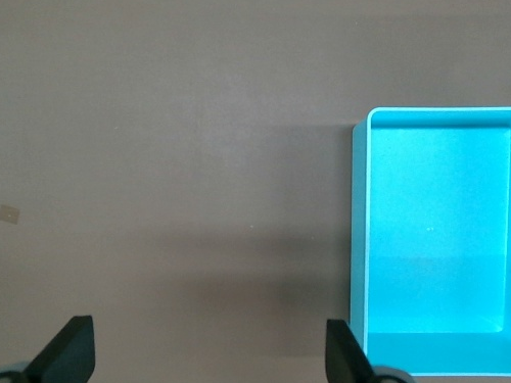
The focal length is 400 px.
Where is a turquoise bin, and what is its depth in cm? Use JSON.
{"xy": [458, 257], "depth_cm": 56.1}
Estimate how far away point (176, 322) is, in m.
0.576
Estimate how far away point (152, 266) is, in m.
0.573
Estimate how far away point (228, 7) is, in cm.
55.1
